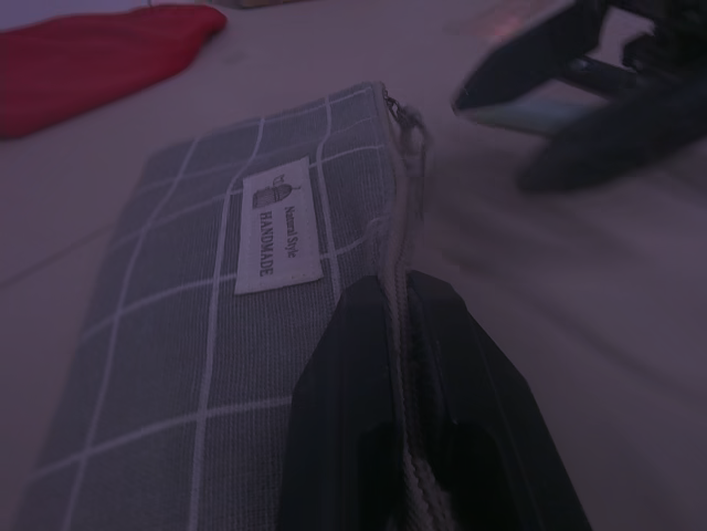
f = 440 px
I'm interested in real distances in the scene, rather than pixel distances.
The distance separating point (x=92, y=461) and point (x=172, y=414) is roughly 0.022 metres.
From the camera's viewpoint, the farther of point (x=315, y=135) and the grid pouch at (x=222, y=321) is point (x=315, y=135).
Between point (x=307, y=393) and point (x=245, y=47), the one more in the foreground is point (x=307, y=393).
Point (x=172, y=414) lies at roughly 0.100 metres from the camera.
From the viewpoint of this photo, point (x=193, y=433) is 0.094 metres away.
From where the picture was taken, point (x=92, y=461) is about 0.099 metres away.
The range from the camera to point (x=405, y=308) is 0.079 metres.
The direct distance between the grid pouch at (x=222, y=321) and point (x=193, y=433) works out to 0.031 metres.
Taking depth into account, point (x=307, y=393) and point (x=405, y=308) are 0.026 metres apart.
